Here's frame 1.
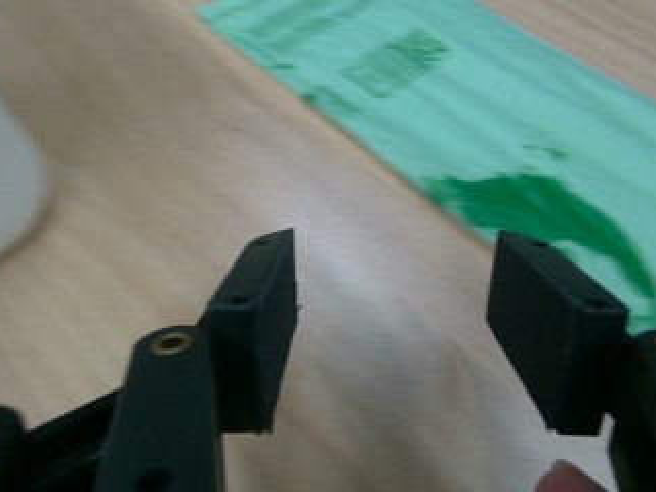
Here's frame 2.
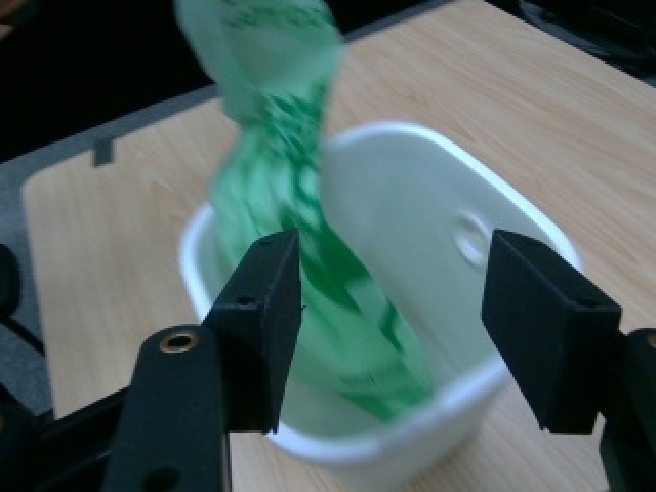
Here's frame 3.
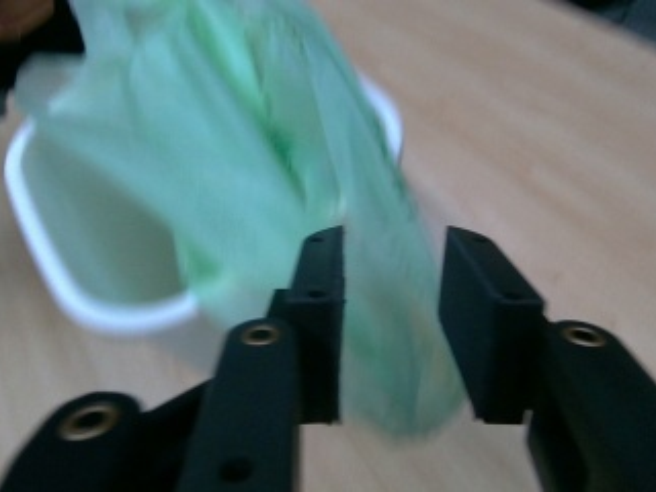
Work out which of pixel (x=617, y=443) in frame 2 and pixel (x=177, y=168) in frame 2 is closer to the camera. Pixel (x=617, y=443) in frame 2.
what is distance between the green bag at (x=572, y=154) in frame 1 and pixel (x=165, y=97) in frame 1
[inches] Roughly 6.1 inches.
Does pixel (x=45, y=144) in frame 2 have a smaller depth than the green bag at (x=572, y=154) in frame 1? Nope.
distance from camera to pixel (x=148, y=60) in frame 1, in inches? Roughly 7.3 inches.
